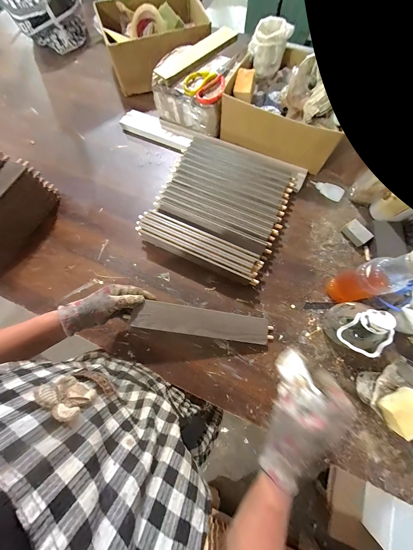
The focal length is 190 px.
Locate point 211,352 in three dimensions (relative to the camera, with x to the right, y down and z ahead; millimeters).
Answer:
(12, 170, 418)

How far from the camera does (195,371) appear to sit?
408 mm

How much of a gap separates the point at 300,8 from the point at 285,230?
3.284ft

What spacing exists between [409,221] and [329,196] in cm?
18.2

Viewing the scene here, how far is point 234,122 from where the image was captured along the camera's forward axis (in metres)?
0.512

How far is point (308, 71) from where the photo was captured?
0.481m

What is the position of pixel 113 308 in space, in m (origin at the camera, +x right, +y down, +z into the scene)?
(-0.164, 0.059, 0.334)

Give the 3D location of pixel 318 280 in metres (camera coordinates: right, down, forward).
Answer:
(0.270, 0.012, 0.454)

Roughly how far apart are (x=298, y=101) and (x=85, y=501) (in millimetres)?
758

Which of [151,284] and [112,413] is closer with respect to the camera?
[112,413]

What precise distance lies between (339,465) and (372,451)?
0.070 metres

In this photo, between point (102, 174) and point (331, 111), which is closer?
point (331, 111)

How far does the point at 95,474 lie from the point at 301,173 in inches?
25.67

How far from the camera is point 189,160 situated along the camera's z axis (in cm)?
50.3

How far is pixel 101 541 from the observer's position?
0.130m

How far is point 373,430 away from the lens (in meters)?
0.367

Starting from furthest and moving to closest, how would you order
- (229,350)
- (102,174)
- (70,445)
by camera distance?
1. (102,174)
2. (229,350)
3. (70,445)

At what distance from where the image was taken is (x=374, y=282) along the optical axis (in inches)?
13.06

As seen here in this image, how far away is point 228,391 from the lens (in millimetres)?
396

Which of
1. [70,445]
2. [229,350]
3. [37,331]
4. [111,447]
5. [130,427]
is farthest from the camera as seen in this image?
[229,350]

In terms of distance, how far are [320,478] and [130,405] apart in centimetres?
124.9

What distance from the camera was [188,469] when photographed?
195 mm

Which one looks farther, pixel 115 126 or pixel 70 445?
pixel 115 126
